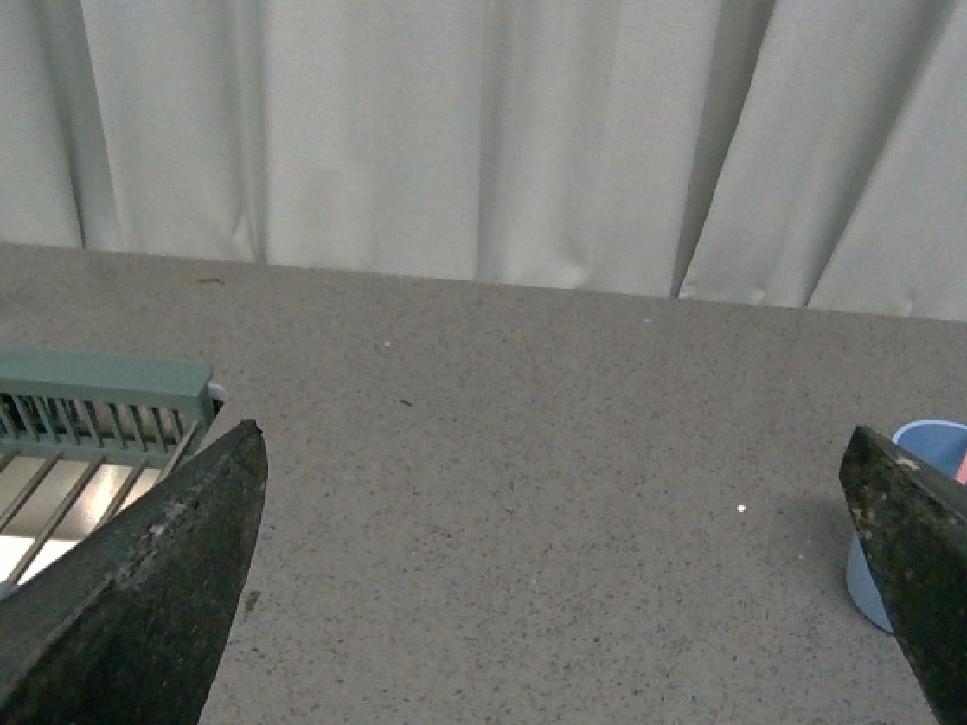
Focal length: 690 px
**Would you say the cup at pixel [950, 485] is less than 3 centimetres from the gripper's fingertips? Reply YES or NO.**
NO

